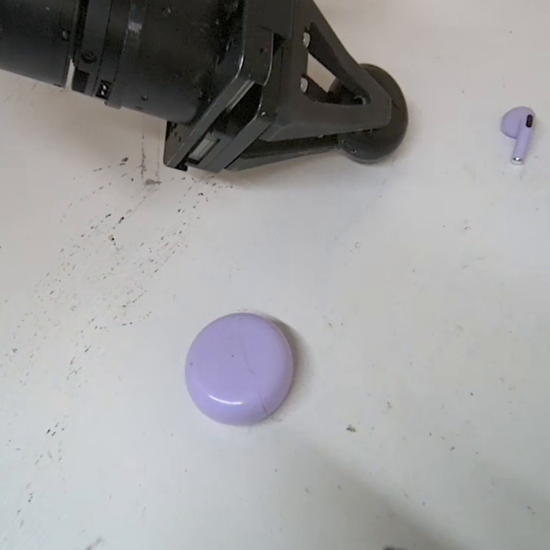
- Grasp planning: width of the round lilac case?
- 48 mm.
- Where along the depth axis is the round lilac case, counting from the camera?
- 224 mm.
